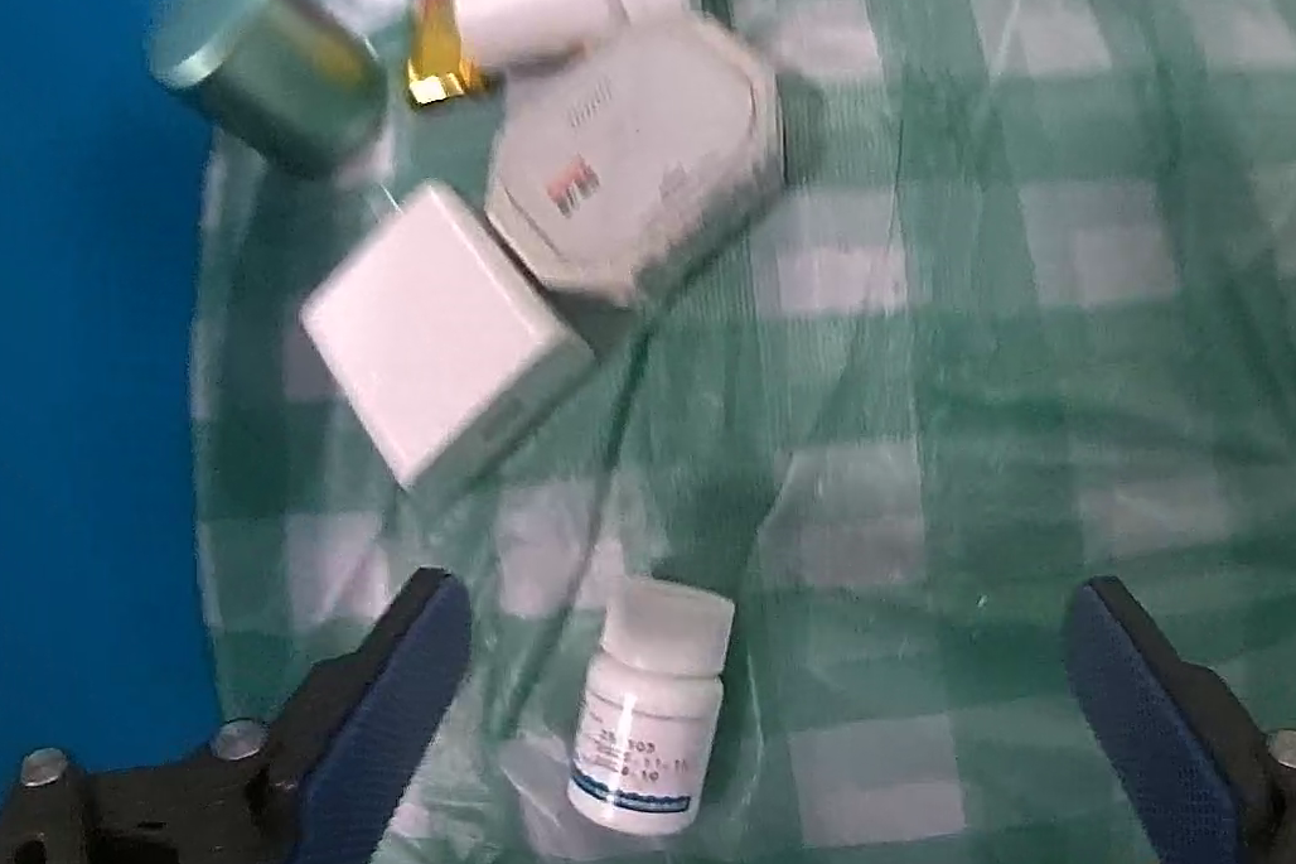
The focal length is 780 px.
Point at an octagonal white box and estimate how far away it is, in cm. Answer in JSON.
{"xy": [644, 162], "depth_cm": 15.9}
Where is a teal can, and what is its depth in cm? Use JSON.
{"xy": [272, 67], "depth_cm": 15.0}
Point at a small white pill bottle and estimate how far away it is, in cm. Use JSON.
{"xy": [657, 723], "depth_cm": 13.7}
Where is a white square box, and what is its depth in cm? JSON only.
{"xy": [443, 332], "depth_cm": 15.1}
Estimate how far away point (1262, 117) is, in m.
0.166
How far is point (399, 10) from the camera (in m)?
0.200
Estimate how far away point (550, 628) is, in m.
0.164
